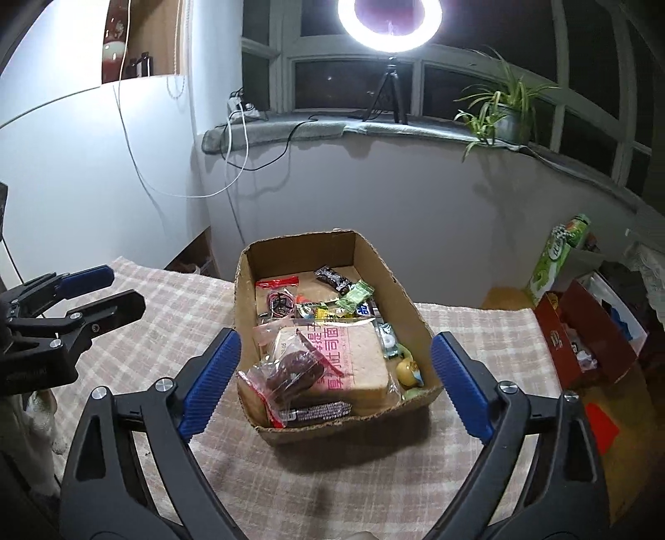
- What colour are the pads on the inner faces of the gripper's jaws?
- The pads are blue.
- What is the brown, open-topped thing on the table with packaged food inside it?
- A cardboard box
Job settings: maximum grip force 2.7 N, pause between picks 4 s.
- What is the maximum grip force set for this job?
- 2.7 N
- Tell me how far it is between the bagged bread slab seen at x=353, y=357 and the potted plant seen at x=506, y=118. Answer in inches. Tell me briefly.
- I get 24.5 inches.
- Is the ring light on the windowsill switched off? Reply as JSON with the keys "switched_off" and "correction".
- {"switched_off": false, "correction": "The ring light is switched on and glowing brightly."}
